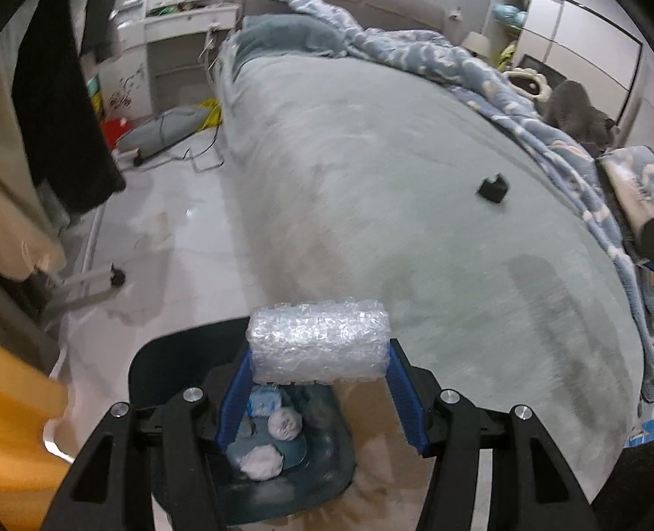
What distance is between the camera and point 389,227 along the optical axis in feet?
0.66

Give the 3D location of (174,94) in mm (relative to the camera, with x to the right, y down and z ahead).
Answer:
(-924, -1071, 1208)

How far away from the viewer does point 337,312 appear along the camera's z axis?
0.12 meters

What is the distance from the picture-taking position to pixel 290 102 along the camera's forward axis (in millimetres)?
370

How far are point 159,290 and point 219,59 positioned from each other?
3.664 feet

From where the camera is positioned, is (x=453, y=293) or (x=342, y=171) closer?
(x=453, y=293)

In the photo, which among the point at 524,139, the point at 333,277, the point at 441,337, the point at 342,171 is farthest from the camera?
the point at 524,139

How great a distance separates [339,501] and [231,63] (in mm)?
1179

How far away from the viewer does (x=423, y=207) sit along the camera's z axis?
0.21 m

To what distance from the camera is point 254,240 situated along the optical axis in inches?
19.66

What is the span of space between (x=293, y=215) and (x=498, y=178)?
0.765 feet

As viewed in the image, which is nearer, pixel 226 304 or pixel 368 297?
pixel 368 297

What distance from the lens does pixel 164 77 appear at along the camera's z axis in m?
1.08

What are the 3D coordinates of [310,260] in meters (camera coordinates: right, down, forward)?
(-0.016, -0.005, 0.253)

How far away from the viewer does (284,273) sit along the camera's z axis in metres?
0.31

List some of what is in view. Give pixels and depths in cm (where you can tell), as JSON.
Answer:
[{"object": "pale floor", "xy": [179, 230], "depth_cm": 71.1}, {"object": "grey bed", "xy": [410, 203], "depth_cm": 21.3}, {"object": "dark bin", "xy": [182, 370], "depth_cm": 30.0}, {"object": "grey cat", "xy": [578, 112]}, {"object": "blue patterned blanket", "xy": [541, 129]}]

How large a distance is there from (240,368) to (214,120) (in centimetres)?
138.4

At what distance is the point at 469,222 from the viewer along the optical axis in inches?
7.91
